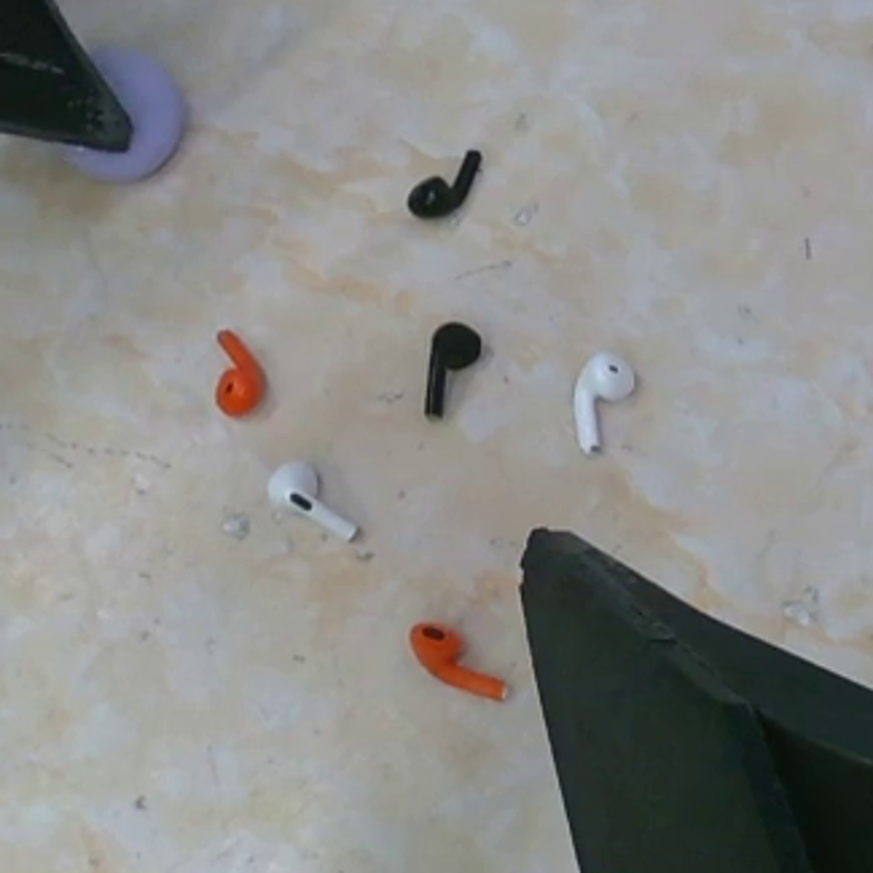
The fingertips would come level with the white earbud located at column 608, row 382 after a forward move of 0.136 metres.
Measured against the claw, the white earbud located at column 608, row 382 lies right.
